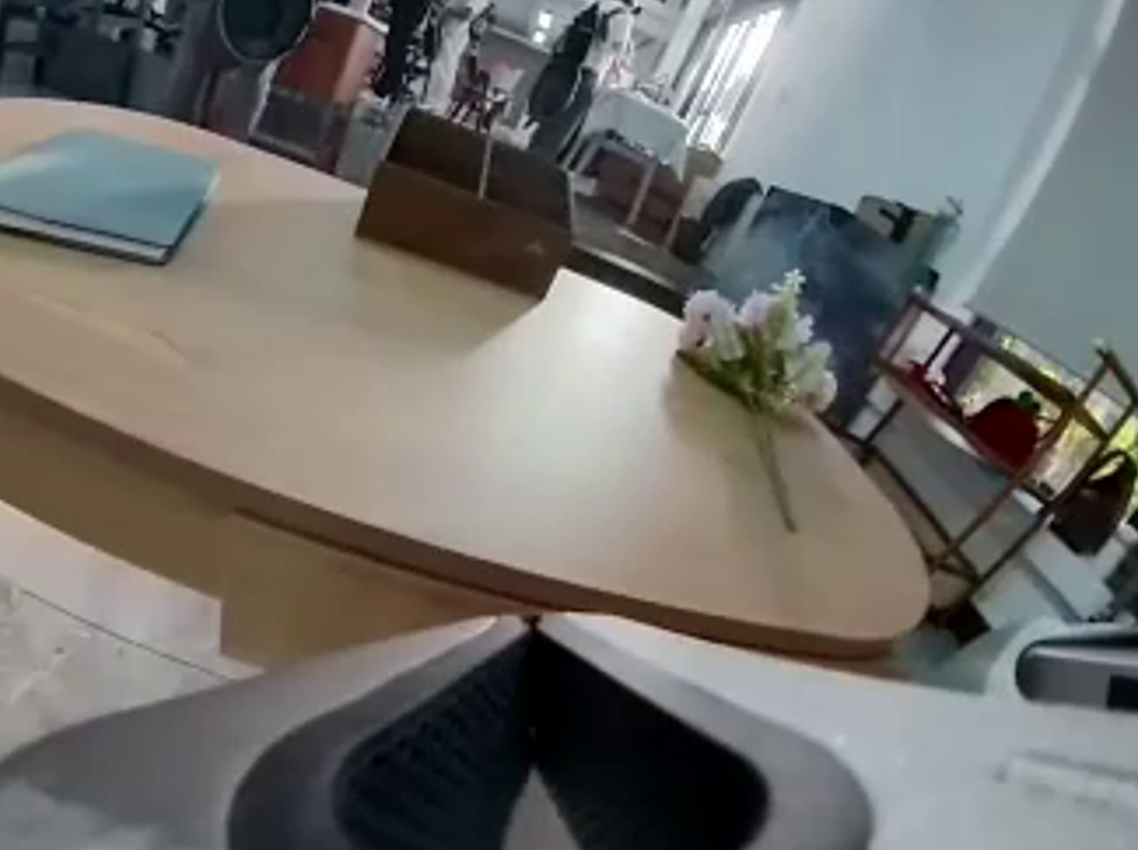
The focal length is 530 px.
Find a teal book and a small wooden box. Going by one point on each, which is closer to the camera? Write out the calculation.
Teal book: pixel (85, 190), depth ≈ 28.7 cm
Small wooden box: pixel (505, 232), depth ≈ 46.8 cm
Compare the depths: 28.7 < 46.8
Answer: teal book
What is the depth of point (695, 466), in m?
0.331
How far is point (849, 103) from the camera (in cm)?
223.4
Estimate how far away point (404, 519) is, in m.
0.196
